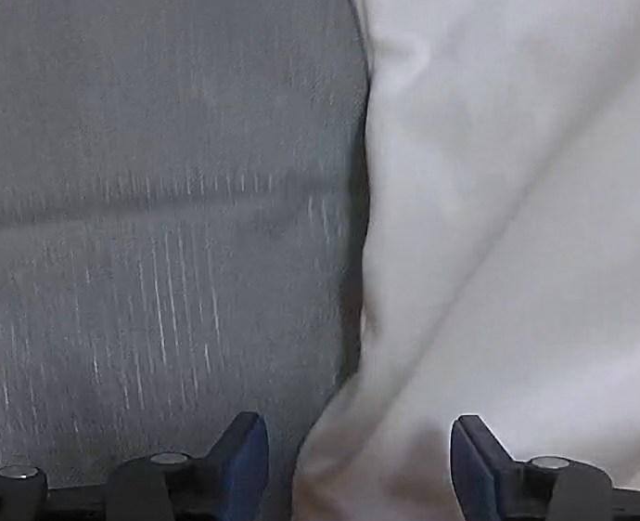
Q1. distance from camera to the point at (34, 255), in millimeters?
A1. Approximately 181 millimeters.

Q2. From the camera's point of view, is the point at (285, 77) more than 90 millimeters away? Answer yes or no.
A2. yes

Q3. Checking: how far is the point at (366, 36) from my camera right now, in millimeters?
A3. About 211 millimeters from the camera.

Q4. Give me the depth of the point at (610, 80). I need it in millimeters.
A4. Depth: 221 millimeters.

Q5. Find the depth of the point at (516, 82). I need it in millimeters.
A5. Maybe 215 millimeters.

